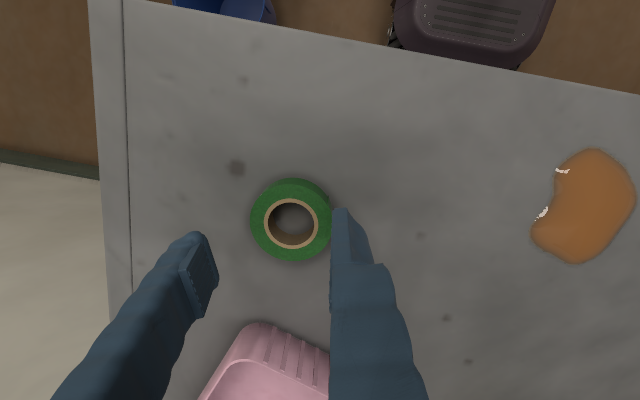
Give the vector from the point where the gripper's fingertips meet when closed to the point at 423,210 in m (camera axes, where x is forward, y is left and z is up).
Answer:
(0.037, -0.071, 0.014)

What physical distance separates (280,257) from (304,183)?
6.1 cm

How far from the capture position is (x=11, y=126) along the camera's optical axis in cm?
114.8

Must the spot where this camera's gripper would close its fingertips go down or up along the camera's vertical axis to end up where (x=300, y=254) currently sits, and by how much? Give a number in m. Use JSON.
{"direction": "down", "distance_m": 0.020}

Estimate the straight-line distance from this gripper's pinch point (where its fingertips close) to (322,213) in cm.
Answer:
2.7

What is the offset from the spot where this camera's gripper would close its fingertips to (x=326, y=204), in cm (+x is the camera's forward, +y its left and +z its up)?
(2.0, 0.5, 1.9)

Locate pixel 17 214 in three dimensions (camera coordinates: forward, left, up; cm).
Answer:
(77.1, 79.4, -3.8)

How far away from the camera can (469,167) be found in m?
0.217

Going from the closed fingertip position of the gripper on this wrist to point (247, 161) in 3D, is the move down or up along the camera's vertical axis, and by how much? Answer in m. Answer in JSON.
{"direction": "up", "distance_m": 0.052}

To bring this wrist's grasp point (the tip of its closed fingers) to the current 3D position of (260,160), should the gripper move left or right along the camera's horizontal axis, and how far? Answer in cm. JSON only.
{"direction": "left", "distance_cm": 5.5}

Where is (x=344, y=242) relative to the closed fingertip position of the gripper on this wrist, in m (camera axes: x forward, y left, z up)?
(-0.053, -0.002, 0.002)

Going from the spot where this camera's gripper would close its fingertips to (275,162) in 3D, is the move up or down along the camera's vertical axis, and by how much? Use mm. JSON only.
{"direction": "up", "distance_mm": 51}

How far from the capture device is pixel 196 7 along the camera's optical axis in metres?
0.851

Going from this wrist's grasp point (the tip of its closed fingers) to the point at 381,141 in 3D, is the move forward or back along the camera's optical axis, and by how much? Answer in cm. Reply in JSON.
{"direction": "forward", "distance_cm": 2.2}

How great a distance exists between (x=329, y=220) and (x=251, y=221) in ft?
0.191

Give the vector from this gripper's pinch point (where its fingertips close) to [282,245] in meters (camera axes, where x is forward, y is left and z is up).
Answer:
(0.032, 0.039, -0.012)

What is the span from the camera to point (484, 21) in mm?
787

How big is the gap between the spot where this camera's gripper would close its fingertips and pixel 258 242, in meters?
0.066

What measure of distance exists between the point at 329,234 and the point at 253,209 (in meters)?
0.059

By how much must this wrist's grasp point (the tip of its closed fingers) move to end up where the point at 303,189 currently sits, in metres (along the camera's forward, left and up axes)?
(0.017, 0.022, 0.030)
